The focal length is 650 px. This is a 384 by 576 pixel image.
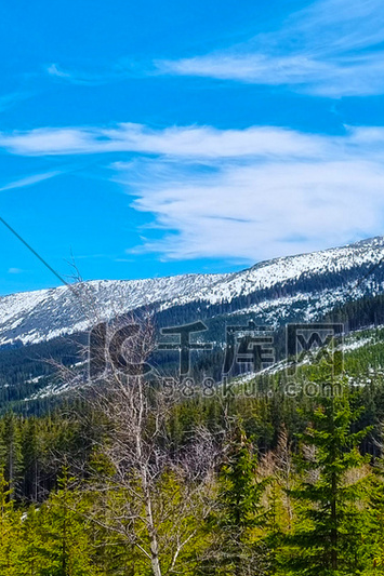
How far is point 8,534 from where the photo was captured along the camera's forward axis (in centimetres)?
3866

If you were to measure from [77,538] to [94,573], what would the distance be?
4.85 m

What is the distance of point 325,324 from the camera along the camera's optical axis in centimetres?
2637

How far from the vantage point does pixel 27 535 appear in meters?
40.8

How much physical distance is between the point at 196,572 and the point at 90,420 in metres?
12.5

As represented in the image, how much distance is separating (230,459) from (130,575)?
5856mm

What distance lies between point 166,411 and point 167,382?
70 cm

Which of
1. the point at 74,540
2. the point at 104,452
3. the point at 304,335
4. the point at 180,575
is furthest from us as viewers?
the point at 304,335

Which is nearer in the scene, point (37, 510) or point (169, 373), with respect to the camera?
point (169, 373)

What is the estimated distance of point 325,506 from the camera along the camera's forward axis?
59.8ft

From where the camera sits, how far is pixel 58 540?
2294 cm

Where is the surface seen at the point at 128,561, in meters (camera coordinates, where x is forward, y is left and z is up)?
(19.38, 1.98, -8.51)

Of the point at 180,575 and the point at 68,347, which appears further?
the point at 180,575

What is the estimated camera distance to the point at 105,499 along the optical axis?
39.7ft

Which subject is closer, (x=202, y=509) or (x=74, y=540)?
(x=202, y=509)

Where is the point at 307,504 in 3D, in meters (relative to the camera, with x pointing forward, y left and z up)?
(20.14, -3.71, -6.99)

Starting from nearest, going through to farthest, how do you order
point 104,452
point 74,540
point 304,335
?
1. point 104,452
2. point 74,540
3. point 304,335

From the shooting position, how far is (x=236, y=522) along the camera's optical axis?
2200 cm

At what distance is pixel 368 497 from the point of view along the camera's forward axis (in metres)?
18.4

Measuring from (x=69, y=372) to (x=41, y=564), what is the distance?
17.8 metres

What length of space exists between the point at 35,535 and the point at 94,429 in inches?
1065

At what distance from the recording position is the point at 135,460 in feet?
39.7

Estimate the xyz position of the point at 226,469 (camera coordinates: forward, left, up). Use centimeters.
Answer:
(2200, -120, -638)
